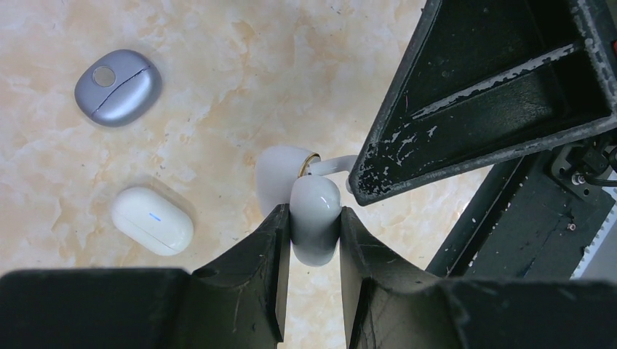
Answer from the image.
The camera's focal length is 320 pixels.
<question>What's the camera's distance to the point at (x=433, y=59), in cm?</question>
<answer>10 centimetres</answer>
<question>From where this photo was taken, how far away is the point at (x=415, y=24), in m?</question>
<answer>0.30 metres</answer>
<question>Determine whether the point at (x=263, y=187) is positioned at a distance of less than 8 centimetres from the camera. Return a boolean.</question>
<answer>false</answer>
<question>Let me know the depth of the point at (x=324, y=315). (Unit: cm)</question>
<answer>30 centimetres</answer>
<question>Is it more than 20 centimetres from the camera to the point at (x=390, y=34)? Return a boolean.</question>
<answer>true</answer>
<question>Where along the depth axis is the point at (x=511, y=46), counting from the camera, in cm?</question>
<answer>10 centimetres</answer>
